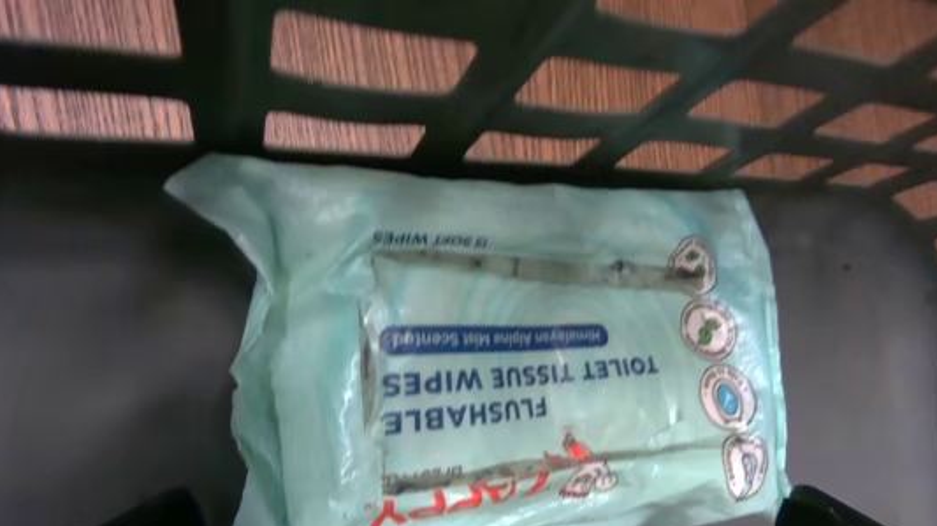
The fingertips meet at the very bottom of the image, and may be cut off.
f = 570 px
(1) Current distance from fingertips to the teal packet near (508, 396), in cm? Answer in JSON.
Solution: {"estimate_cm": 2.1}
